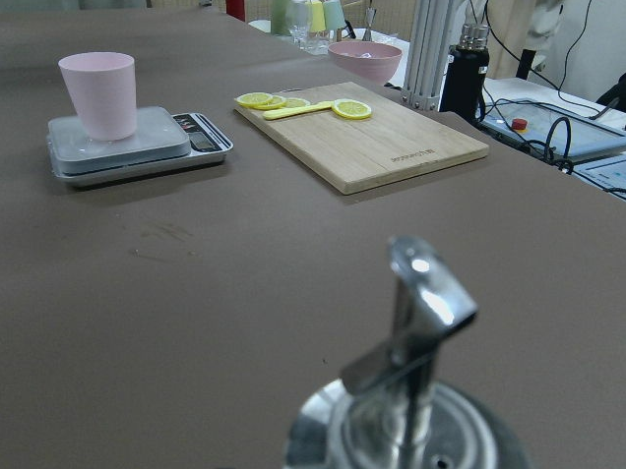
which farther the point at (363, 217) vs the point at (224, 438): the point at (363, 217)
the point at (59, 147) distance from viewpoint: 509 mm
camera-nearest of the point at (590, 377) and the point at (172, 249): the point at (590, 377)
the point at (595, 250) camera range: 452 mm
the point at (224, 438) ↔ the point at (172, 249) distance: 202 mm
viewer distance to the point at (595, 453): 272 mm
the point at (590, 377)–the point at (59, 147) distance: 551 mm
